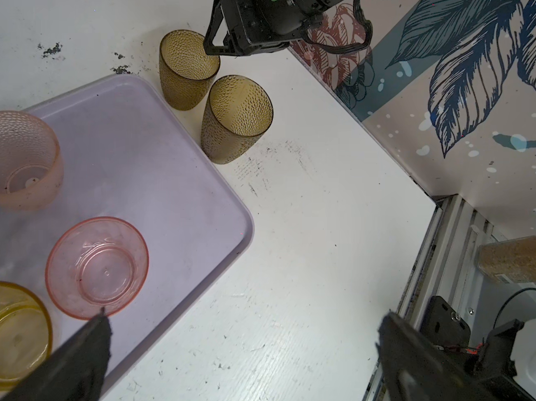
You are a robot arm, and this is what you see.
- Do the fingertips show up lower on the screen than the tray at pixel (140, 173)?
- yes
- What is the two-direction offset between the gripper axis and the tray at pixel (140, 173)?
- 12 cm left, then 7 cm down
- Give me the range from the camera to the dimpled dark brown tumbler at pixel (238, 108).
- 37 cm
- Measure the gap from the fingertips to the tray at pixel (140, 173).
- 28 cm
